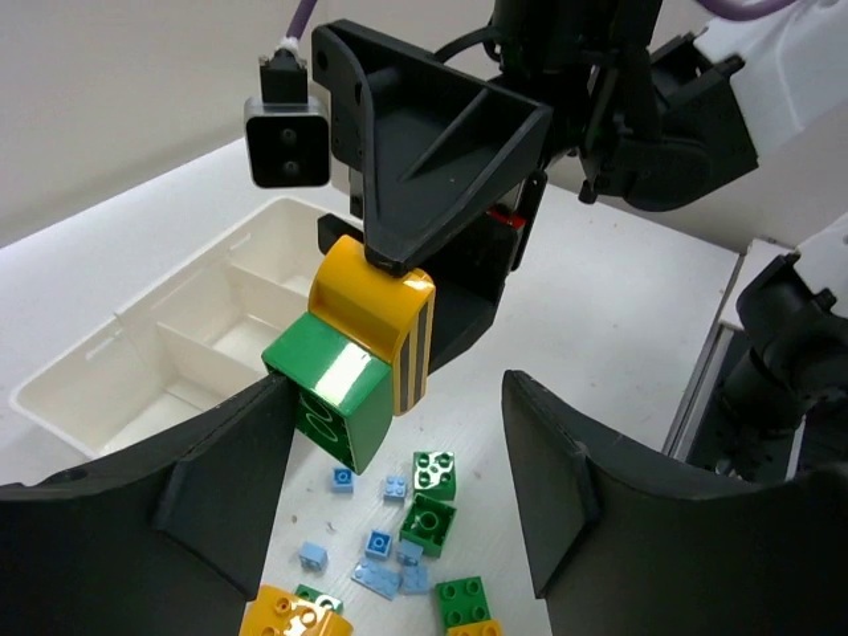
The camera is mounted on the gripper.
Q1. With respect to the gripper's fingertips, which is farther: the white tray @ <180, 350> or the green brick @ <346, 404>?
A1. the white tray

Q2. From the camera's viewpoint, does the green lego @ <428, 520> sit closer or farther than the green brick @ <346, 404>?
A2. farther

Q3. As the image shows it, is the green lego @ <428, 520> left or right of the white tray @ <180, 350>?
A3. right

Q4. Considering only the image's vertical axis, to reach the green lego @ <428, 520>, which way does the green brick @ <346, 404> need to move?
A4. down

